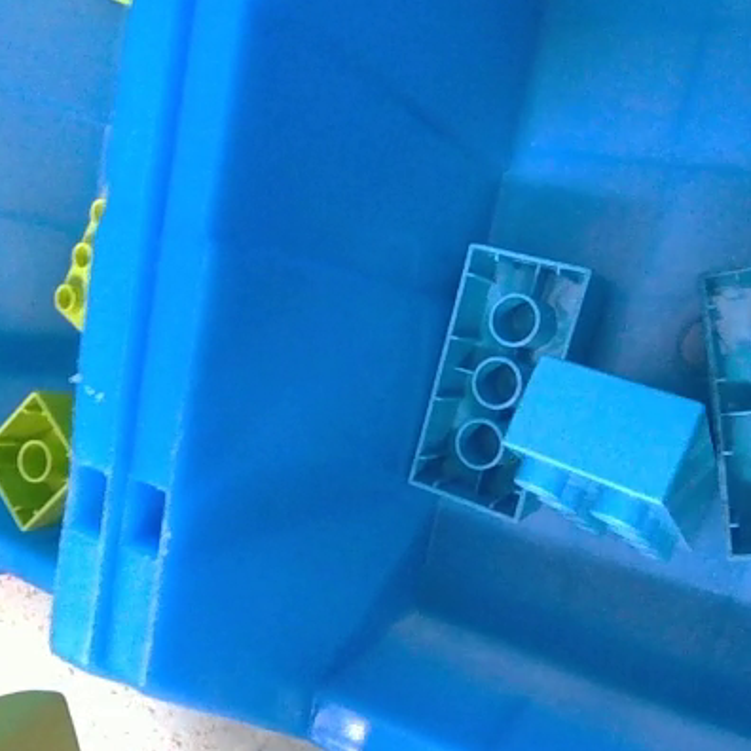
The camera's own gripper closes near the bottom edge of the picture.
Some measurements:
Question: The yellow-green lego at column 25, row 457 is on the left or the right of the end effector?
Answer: Should be left.

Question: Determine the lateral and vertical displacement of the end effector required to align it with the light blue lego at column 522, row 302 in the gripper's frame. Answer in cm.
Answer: To center the light blue lego at column 522, row 302 on the tool axis, the gripper moves 2.7 cm right and 2.5 cm up.

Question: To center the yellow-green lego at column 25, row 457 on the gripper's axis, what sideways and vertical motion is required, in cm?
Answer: Move the gripper 11.8 cm left and 2.9 cm down.

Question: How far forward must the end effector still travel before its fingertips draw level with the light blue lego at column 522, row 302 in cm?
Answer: Roughly 11.0 cm.

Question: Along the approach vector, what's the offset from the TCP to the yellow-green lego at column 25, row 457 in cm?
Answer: 13.2 cm in the pointing direction.

